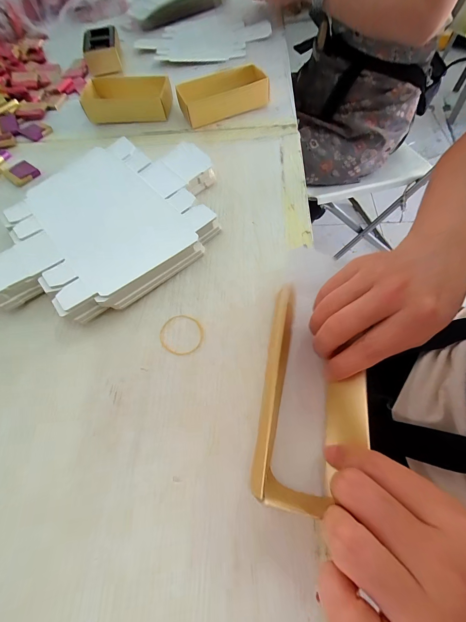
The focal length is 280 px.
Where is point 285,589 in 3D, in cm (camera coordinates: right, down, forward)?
(2.9, 15.4, 15.6)

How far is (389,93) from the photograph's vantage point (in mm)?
623

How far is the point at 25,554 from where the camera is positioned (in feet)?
0.574

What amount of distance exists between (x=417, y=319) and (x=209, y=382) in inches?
5.64

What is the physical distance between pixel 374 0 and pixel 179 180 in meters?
0.504

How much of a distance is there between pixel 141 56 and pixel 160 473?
0.660 meters

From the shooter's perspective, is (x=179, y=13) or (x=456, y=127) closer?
(x=179, y=13)

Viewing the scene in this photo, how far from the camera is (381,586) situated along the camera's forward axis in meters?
0.100

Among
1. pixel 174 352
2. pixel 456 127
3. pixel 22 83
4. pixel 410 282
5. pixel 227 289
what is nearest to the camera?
pixel 410 282

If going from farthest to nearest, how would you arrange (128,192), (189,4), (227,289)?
(189,4), (128,192), (227,289)

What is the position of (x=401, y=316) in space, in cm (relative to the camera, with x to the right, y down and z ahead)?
(9.6, 0.3, 15.9)

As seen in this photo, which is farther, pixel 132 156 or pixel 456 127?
pixel 456 127

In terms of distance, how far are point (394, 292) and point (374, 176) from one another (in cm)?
72.4

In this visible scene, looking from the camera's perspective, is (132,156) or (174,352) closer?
(174,352)

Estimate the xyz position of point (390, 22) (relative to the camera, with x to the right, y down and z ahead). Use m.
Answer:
(0.266, -0.490, 0.476)

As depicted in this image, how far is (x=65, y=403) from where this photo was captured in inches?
8.54

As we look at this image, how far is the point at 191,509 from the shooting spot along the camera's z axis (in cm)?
17.7

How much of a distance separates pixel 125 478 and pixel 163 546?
46 mm

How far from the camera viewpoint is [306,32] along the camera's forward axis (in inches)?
27.07

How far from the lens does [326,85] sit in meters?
0.659

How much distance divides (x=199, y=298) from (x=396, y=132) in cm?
73.1

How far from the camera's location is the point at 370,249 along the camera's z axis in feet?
3.765

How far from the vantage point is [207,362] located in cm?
22.2
